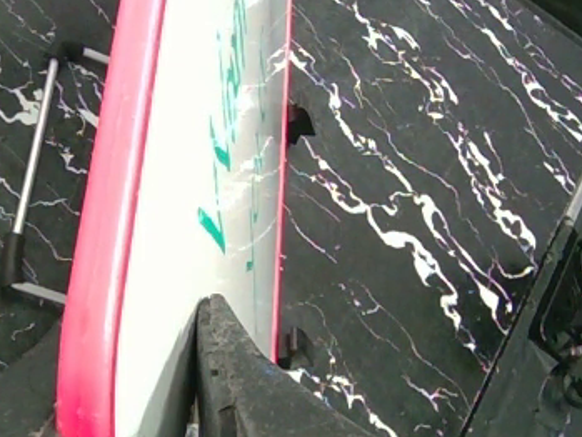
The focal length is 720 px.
Input: Farther one, the surface at (x=549, y=94) or the surface at (x=477, y=296)?
Output: surface at (x=549, y=94)
Input: For my depth test, please say which of the surface at (x=72, y=232) and the surface at (x=157, y=214) is the farther object.
Output: surface at (x=72, y=232)
Input: In three-dimensional space, how far apart are the surface at (x=571, y=135) and the surface at (x=364, y=302)? Use millimetres. Leave out the unit.
Output: 323
Input: Which is further off, the surface at (x=169, y=406) or the surface at (x=571, y=135)?
Output: surface at (x=571, y=135)
